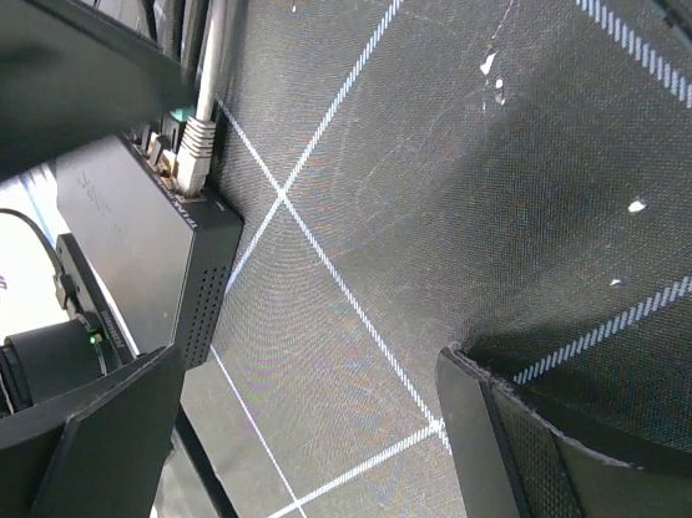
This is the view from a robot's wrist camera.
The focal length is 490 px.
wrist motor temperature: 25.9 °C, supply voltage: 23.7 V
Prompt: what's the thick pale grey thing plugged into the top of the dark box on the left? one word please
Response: cable

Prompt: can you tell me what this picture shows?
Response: a gripper's dark fingers are over a dark woven surface with pale crossing lines, next to a dark electronic box with cables plugged into it.

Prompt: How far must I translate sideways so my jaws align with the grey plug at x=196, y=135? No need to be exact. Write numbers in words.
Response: left two inches

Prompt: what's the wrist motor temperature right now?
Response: the wrist motor is at 25.9 °c.

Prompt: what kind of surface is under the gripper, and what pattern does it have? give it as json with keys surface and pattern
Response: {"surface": "dark grey woven fabric", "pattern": "pale crossing lines"}

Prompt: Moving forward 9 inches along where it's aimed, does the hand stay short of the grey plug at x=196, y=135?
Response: no

